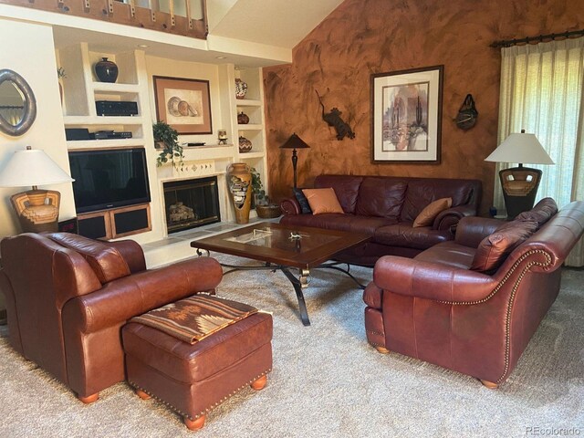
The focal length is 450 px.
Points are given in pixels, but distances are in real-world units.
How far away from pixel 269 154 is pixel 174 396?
16.4ft

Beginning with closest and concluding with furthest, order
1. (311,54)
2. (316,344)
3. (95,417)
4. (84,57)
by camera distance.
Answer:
(95,417) < (316,344) < (84,57) < (311,54)

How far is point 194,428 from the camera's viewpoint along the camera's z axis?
2.10 metres

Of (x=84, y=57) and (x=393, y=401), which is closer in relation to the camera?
(x=393, y=401)

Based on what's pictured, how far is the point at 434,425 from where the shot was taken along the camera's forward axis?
6.88 ft

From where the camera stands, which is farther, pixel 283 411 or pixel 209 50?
pixel 209 50

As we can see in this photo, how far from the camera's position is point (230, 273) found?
4.44 meters

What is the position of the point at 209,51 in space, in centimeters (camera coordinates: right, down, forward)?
(-97, -196, 523)

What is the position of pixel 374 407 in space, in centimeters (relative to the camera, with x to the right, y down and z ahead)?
(42, 95, 225)

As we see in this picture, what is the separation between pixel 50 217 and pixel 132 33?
202cm

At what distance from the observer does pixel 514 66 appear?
443 cm

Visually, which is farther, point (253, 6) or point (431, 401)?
point (253, 6)

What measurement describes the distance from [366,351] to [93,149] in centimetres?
364

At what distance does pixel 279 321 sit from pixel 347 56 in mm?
3765

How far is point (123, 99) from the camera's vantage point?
17.2ft

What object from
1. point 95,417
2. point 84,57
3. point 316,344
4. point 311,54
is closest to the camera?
point 95,417

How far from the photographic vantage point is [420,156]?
526 centimetres

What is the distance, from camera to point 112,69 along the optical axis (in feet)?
16.0

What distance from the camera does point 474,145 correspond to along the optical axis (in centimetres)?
485

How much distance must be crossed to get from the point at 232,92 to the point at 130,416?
4785 millimetres

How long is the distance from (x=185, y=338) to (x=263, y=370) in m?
0.54

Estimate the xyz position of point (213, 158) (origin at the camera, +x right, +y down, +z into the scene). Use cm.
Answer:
(-105, -82, 604)

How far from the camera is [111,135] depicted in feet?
16.1
